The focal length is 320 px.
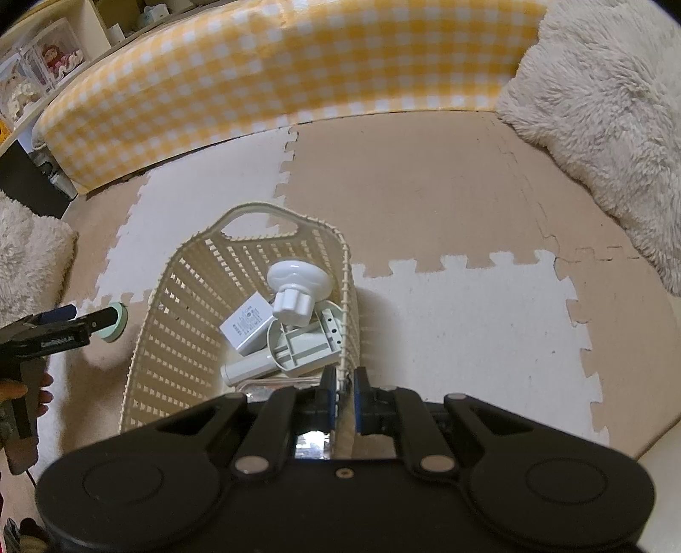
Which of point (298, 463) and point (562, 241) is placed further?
point (562, 241)

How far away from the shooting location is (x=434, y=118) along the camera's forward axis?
39.7cm

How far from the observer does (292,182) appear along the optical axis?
369 mm

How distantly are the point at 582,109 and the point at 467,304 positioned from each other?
0.261m

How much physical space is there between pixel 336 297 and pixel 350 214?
0.112 metres

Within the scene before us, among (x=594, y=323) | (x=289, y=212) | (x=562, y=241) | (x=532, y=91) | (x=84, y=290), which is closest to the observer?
(x=289, y=212)

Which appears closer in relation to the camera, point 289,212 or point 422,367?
point 289,212

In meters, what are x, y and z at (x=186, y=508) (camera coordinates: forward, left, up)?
(0.040, 0.028, -0.036)

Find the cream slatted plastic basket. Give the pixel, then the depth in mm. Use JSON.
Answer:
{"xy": [179, 323], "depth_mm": 213}

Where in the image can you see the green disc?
[114,326]

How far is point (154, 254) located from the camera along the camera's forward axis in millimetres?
356

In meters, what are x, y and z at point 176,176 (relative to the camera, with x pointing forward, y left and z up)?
(0.440, 0.282, 0.194)

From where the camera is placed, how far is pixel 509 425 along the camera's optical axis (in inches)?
2.66

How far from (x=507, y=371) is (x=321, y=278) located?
0.160 meters

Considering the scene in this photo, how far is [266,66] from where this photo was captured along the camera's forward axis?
0.334 meters

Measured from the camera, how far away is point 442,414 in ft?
0.262

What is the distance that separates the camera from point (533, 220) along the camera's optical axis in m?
0.284

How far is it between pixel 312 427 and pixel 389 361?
6.33 inches

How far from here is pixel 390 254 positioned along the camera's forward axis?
0.956 ft
